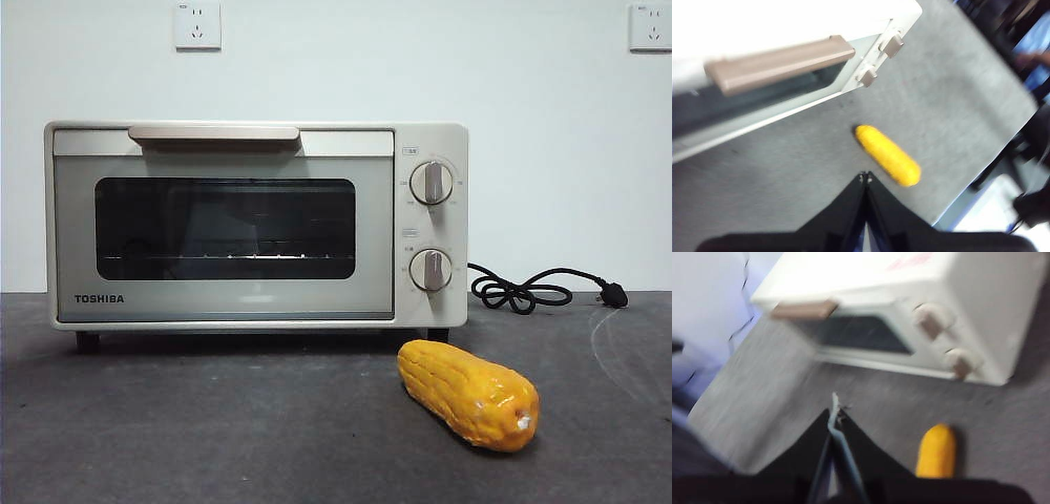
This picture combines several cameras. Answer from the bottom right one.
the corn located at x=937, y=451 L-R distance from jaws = Right 0.115 m
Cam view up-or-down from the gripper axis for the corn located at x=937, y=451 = Down
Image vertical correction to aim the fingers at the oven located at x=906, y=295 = Up
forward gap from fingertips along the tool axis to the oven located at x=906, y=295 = 0.176 m
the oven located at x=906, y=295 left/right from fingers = Right 0.067 m
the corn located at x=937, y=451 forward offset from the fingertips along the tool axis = 0.171 m
